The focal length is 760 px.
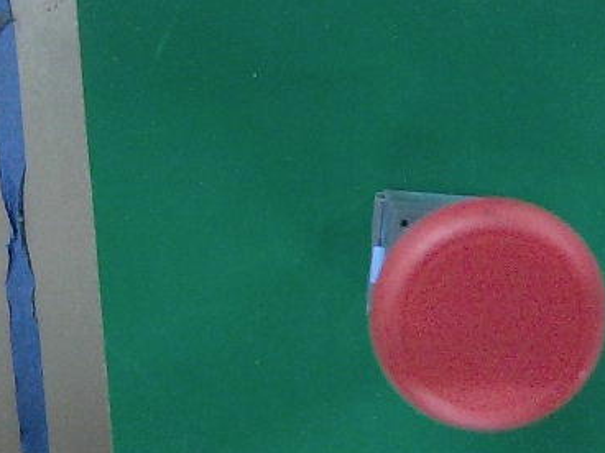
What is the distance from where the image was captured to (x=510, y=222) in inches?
4.88

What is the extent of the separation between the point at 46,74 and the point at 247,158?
0.349ft

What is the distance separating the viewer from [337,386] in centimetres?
19.4

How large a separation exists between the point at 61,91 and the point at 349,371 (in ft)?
0.46

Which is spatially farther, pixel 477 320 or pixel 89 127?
pixel 89 127

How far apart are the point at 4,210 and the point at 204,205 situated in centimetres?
10.8

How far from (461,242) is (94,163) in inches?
3.98

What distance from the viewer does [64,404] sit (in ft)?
0.90

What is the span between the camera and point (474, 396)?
127 mm

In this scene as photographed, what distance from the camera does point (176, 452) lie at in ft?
0.65

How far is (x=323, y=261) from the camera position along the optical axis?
0.626 feet

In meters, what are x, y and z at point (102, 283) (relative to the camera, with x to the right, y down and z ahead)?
(-0.049, 0.014, 0.192)

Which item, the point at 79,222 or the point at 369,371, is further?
the point at 79,222

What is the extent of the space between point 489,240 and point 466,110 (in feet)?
0.23

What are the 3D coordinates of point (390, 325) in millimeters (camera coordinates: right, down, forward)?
(15, 17, 127)

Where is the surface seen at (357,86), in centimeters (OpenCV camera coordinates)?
(1.3, -3.4, 18.5)

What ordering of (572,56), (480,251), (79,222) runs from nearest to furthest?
(480,251), (572,56), (79,222)

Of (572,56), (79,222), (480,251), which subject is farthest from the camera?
(79,222)

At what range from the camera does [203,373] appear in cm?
19.5

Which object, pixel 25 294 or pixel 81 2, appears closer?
pixel 81 2

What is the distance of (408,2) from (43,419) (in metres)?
0.19

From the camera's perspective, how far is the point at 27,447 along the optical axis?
0.904ft

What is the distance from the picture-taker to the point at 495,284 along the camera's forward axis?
12.4cm
